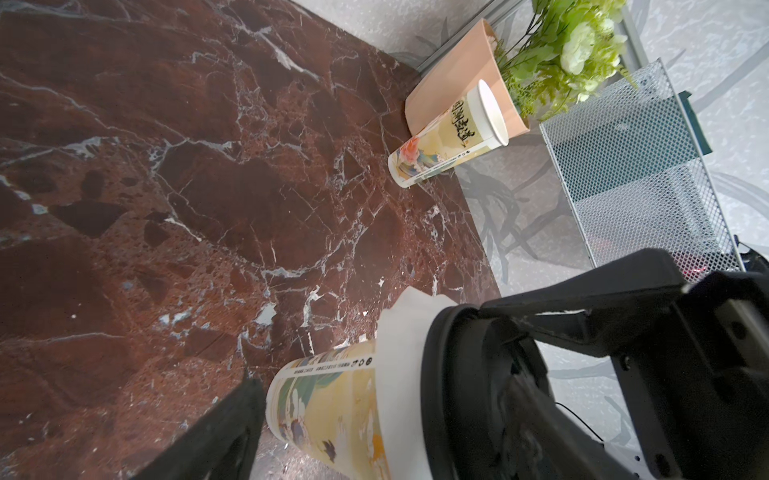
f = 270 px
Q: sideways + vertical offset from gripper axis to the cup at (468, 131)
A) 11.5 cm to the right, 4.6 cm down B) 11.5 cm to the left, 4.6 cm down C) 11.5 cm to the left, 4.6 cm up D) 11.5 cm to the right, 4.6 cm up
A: D) 11.5 cm to the right, 4.6 cm up
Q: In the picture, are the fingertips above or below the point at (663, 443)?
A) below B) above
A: B) above
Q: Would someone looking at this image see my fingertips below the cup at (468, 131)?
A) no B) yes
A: B) yes
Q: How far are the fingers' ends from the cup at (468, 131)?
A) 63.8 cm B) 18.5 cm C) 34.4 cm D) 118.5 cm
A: C) 34.4 cm
